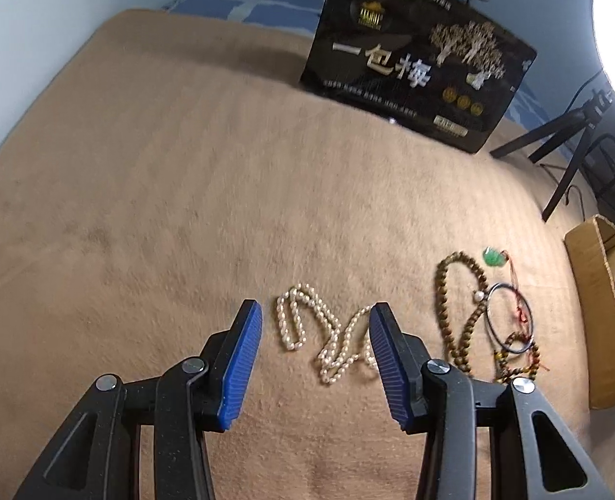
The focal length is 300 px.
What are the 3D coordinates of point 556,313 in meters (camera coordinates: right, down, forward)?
(0.284, 0.078, 0.248)

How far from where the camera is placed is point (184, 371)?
7.3 cm

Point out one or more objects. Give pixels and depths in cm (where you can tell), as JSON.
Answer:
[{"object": "black gift bag", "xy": [414, 58], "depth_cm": 25.1}, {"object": "brown bead necklace", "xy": [453, 310]}, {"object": "blue bangle", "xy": [509, 320]}, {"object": "green pendant", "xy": [494, 258], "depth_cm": 25.3}, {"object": "white pearl necklace", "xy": [332, 338]}]

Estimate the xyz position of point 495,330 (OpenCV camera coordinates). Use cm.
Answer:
(16.4, 7.3, 21.9)

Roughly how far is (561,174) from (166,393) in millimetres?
659

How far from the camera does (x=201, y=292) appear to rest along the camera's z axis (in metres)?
0.175

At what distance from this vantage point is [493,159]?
338mm

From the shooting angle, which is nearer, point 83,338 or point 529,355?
point 83,338

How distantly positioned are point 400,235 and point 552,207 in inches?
11.24

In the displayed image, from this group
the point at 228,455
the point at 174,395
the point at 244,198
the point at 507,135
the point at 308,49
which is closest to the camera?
the point at 174,395

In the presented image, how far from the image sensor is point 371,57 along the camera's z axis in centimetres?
25.5

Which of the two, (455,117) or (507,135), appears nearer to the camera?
(455,117)

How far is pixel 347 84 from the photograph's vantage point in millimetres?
282

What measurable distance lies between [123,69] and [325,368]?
0.346 metres

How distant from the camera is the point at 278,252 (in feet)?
0.657

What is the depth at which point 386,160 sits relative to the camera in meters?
0.270

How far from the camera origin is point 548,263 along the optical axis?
0.281 m

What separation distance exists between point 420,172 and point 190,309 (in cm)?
24.1
